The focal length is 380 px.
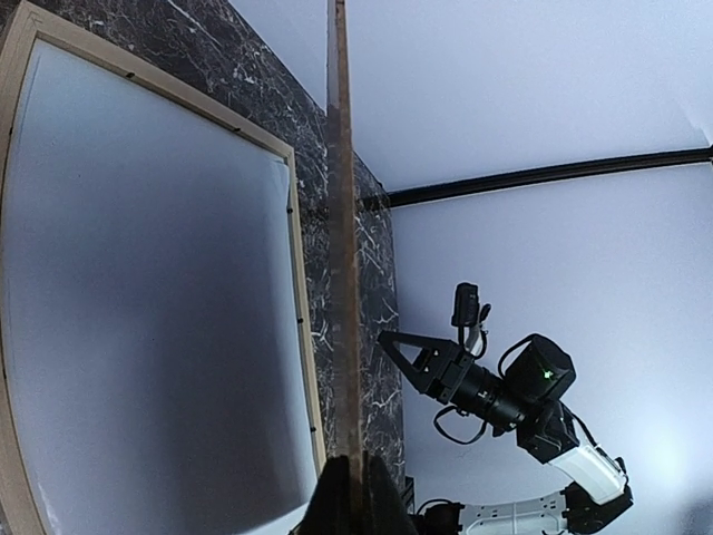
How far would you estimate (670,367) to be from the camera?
67.4 centimetres

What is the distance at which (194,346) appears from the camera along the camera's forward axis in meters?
0.29

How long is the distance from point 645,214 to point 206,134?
1.00 meters

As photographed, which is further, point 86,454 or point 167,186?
point 167,186

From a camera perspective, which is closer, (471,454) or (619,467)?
(619,467)

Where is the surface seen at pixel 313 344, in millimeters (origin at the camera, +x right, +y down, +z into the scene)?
(-41, 94, 467)

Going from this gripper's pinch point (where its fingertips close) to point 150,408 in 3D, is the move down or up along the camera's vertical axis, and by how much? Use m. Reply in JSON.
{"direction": "down", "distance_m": 0.045}

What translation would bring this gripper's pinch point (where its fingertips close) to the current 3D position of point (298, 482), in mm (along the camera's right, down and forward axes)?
(-58, 189, 296)

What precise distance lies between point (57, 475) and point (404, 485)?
0.82m

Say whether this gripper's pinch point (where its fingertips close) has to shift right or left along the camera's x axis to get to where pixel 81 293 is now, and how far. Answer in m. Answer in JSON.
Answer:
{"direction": "left", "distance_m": 0.168}

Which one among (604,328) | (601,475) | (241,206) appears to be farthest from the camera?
(604,328)

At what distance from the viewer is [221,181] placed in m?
0.34

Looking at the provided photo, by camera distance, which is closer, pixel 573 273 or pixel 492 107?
pixel 492 107

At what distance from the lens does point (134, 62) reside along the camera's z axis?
23.4 centimetres

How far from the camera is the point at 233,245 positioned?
35.3 cm

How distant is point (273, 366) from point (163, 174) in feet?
0.72

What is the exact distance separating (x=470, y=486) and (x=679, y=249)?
799 mm

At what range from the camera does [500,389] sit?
1.369ft

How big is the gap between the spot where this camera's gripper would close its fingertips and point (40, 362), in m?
0.19

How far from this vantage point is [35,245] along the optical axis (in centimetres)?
17.1

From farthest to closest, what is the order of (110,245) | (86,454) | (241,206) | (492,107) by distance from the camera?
(492,107)
(241,206)
(110,245)
(86,454)

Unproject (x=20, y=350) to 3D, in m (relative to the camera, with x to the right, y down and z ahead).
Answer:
(-0.180, 0.045, 0.153)

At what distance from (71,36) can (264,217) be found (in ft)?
0.88

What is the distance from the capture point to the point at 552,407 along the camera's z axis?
0.40 m

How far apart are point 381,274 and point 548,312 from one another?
419 mm

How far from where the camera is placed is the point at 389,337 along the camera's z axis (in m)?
0.44

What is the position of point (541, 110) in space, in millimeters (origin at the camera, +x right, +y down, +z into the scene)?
(388, -315, 649)
